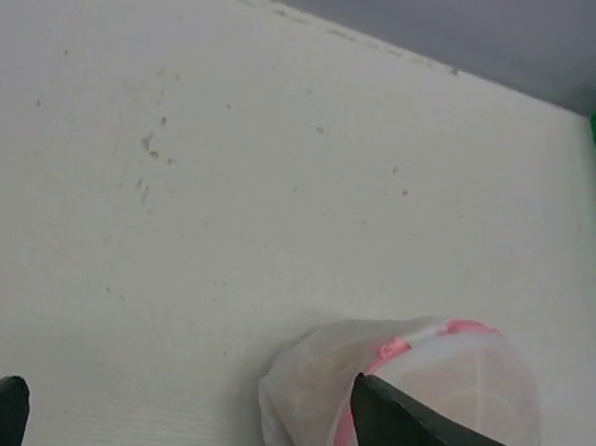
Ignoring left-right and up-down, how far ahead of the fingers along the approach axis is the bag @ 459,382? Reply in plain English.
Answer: Counting only the direction the gripper points, the bag @ 459,382 is ahead of the jaw tips by 97 mm.
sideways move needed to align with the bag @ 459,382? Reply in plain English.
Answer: In the left-right direction, the bag @ 459,382 is displaced from the claw by 150 mm right.
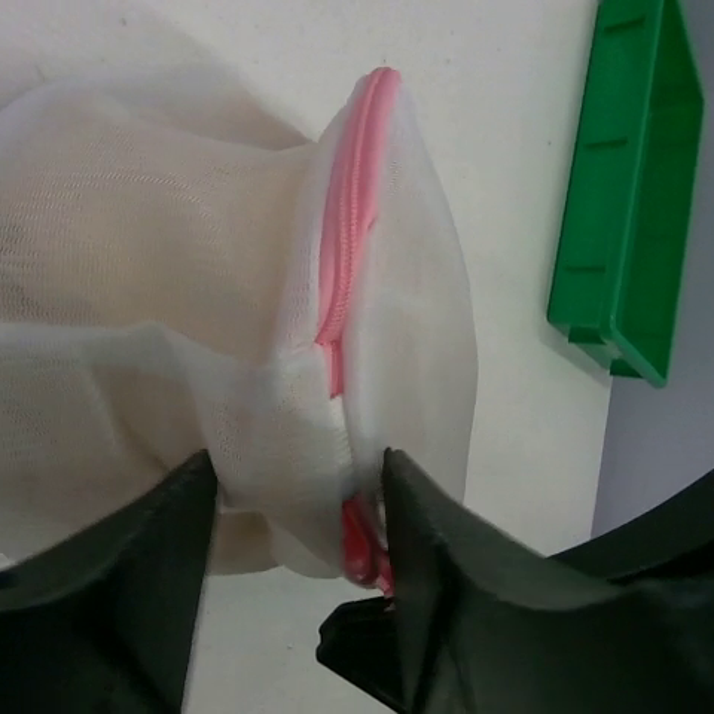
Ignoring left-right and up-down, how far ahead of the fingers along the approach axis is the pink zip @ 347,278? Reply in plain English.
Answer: Counting only the direction the gripper points, the pink zip @ 347,278 is ahead of the jaw tips by 23 mm.
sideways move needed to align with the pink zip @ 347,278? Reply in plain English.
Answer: In the left-right direction, the pink zip @ 347,278 is displaced from the claw by 10 mm right.
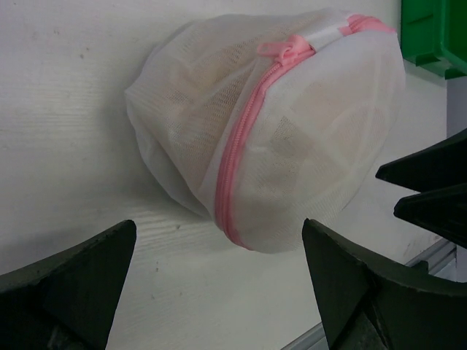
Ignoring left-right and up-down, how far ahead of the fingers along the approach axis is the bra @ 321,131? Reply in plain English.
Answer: Counting only the direction the gripper points, the bra @ 321,131 is ahead of the jaw tips by 32 mm.
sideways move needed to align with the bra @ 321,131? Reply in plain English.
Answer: In the left-right direction, the bra @ 321,131 is displaced from the claw by 51 mm right.
